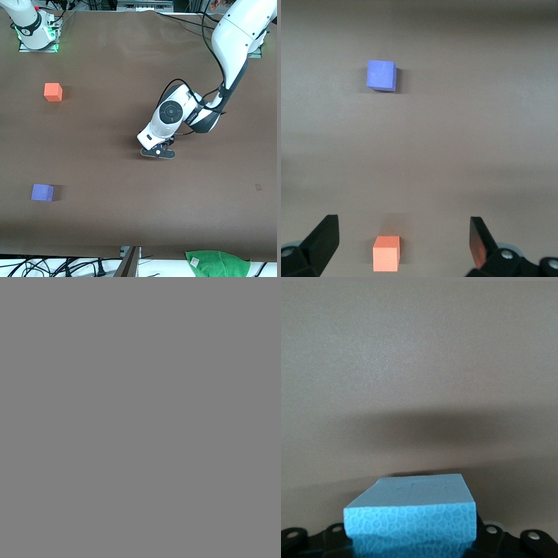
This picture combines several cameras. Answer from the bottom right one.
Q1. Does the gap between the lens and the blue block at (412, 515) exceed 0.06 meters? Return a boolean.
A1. true

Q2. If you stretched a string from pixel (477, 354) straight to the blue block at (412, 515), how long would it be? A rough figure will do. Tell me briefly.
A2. Approximately 0.12 meters.

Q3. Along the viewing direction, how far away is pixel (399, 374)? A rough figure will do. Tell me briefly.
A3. About 0.17 meters from the camera.

